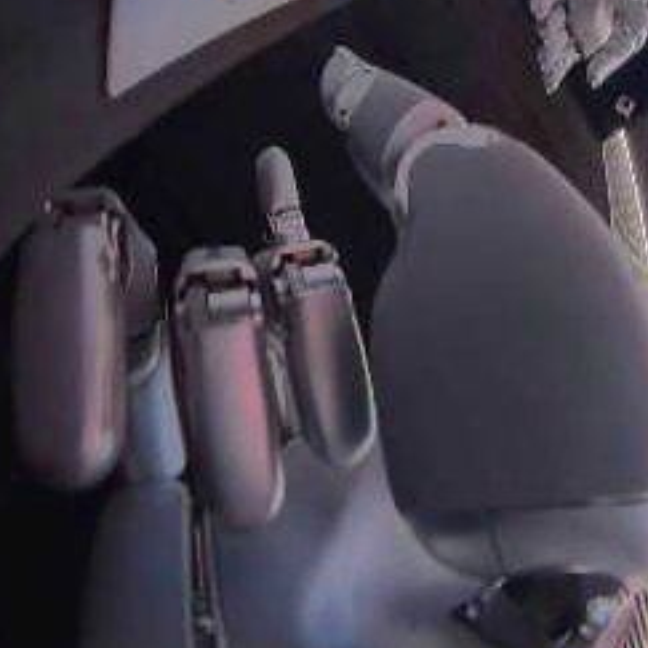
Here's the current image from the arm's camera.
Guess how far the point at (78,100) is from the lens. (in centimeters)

14.0 cm.

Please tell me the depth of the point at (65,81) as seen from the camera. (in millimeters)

123 mm.

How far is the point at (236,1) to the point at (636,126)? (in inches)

129.1 in.

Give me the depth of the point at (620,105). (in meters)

1.950 m.

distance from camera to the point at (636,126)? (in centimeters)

197.5 cm.

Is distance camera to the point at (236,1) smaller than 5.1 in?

No.

